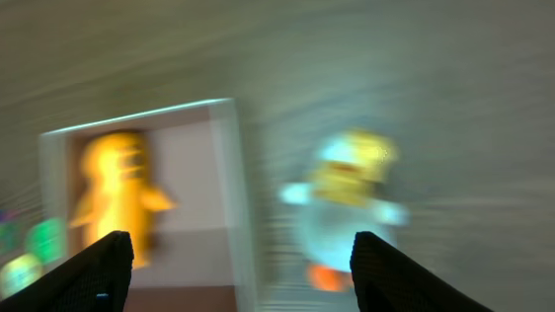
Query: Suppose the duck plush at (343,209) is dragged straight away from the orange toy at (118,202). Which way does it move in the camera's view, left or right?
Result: right
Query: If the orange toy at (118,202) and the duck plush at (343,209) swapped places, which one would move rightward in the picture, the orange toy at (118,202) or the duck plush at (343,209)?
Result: the orange toy
